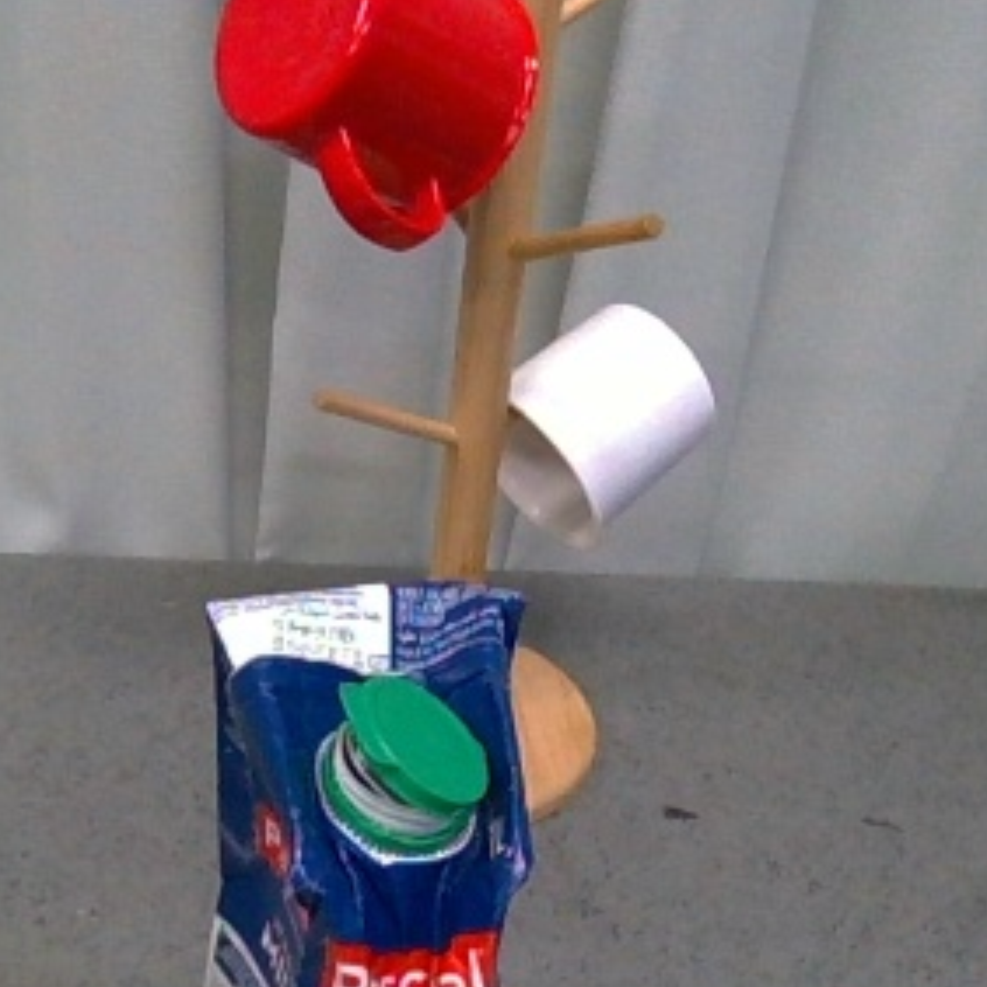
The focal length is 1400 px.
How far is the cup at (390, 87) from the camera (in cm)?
41.3
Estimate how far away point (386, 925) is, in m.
0.254
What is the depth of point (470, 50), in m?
0.395
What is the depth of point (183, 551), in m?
0.698
